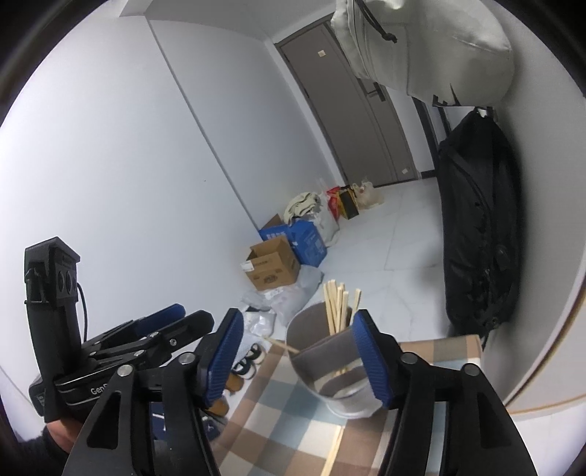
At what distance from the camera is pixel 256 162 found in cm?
152.3

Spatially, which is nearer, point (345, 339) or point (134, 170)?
point (345, 339)

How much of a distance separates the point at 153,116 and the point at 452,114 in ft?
5.065

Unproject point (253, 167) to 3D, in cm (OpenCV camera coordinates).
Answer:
(-32.9, -61.0, 149.7)

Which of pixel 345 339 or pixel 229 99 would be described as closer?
pixel 345 339

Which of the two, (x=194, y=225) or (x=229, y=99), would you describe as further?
(x=229, y=99)

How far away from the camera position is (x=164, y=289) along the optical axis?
94.3 centimetres

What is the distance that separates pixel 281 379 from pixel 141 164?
112.0 cm

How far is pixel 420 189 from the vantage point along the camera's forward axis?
1.839m

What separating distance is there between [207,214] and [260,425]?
3.605 feet

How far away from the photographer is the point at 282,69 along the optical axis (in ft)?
6.029

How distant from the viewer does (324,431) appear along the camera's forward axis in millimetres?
281

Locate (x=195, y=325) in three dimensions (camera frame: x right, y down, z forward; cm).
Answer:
(-7.5, 5.1, 14.4)

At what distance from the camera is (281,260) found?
1183 mm

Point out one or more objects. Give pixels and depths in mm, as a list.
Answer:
- grey divided utensil holder (329, 370): 302 mm
- checked table (278, 424): 322 mm

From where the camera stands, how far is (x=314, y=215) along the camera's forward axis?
5.002ft

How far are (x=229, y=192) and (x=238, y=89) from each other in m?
0.924

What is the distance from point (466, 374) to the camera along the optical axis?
0.201ft
